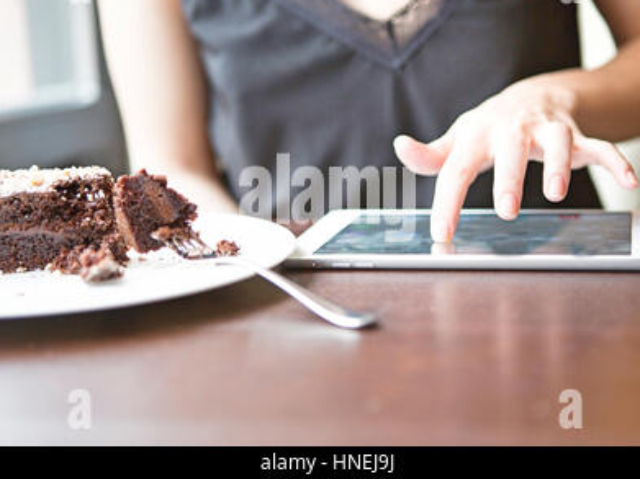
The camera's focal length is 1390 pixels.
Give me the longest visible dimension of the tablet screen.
17.2 centimetres
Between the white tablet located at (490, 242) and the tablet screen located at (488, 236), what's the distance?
1.8 centimetres
